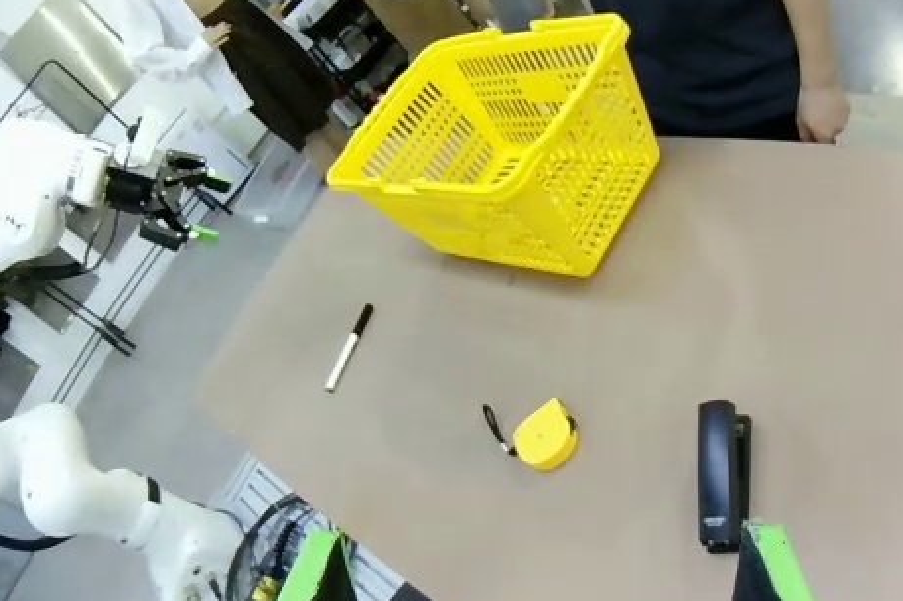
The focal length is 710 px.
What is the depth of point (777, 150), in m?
0.74
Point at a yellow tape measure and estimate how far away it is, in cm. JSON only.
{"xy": [545, 440], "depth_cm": 66.6}
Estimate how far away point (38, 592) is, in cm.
310.4
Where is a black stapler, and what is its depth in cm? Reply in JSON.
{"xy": [724, 432], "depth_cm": 53.7}
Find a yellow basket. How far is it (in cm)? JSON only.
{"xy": [545, 146], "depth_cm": 64.0}
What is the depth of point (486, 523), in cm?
67.6
